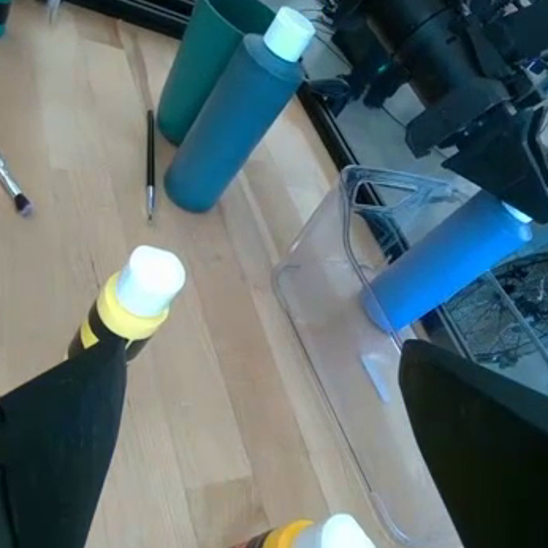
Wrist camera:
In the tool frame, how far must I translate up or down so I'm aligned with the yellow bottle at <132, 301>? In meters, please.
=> 0.038 meters down
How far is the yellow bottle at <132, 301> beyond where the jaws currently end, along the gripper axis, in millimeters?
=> approx. 117 millimeters
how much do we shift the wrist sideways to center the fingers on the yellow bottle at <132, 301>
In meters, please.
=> 0.051 meters to the left
